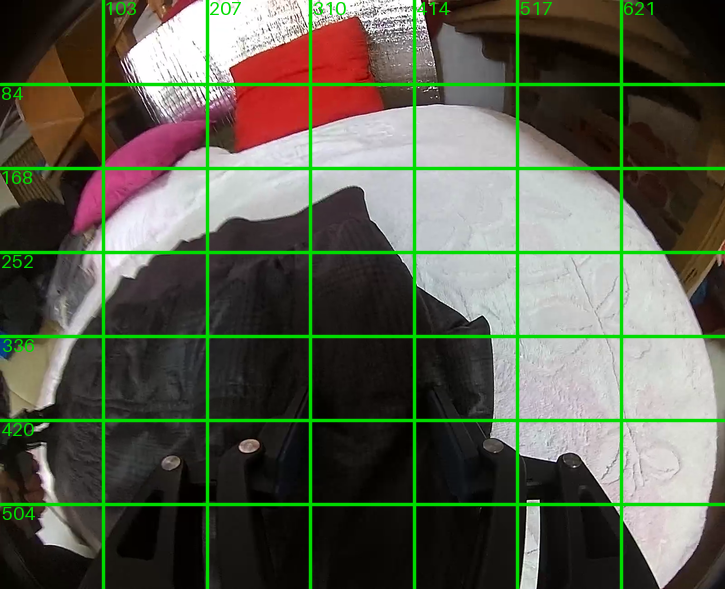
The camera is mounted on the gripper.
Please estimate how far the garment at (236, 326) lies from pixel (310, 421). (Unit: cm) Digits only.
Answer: 7.3
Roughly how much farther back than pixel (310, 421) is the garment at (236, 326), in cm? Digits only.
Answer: 3.7
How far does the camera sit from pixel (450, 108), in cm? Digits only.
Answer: 41.0
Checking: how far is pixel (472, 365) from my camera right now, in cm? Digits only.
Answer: 13.1
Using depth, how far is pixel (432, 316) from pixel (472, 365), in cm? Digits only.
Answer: 3.6
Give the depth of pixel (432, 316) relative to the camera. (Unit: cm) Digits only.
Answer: 15.1
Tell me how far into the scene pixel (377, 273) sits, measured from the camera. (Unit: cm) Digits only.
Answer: 15.7
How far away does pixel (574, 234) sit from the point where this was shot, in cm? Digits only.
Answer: 18.4
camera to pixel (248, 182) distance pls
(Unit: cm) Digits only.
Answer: 38.0
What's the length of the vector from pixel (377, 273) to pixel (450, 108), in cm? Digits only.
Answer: 48.6
